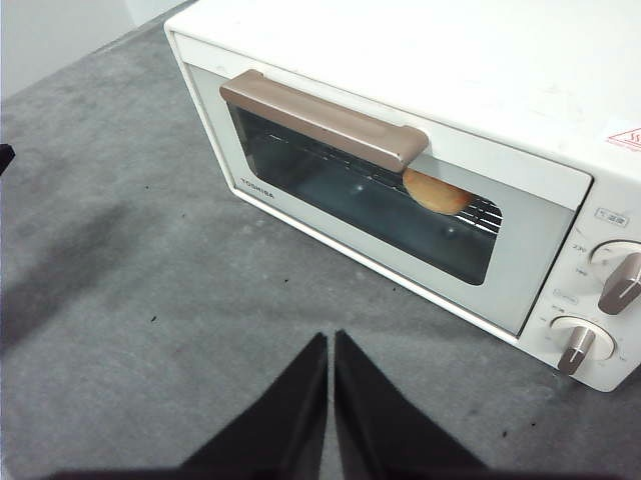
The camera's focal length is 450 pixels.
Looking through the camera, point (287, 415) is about 8.0 cm away.
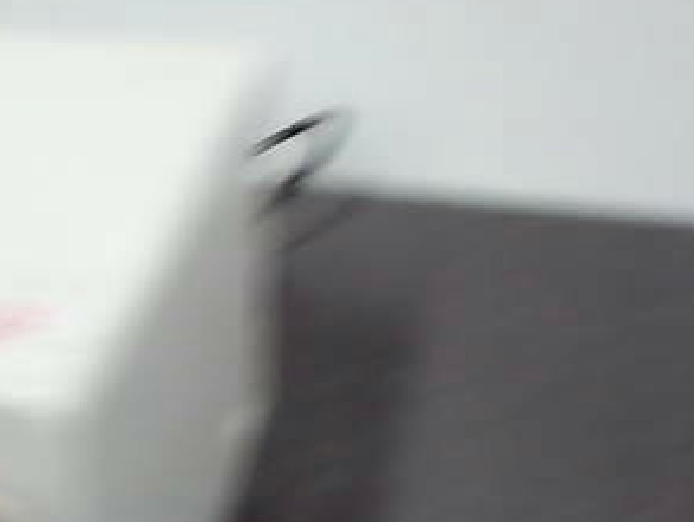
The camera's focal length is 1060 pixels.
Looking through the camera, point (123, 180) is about 32.0 cm away.
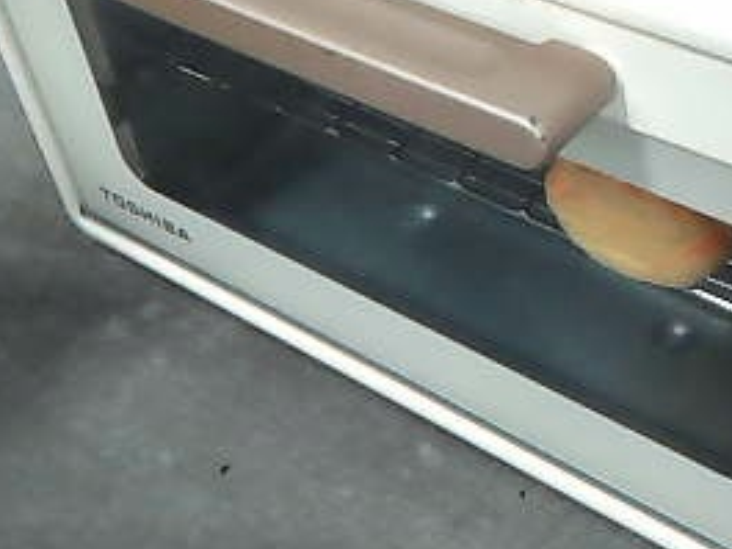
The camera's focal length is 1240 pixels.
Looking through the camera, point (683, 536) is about 34.3 cm away.
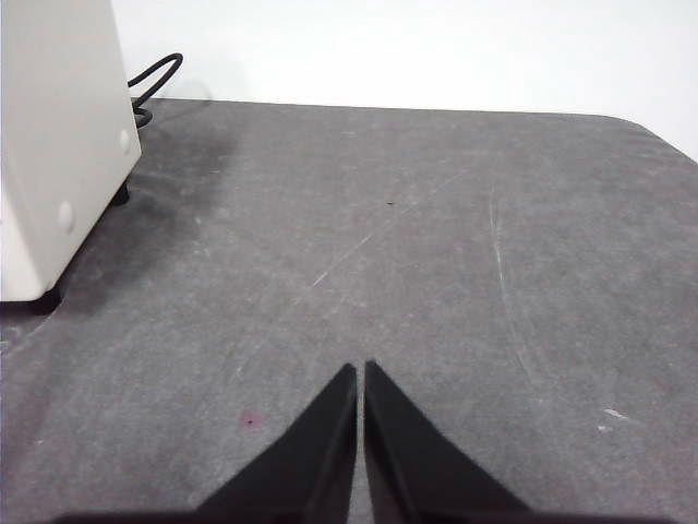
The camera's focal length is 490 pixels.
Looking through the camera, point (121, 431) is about 23.8 cm away.
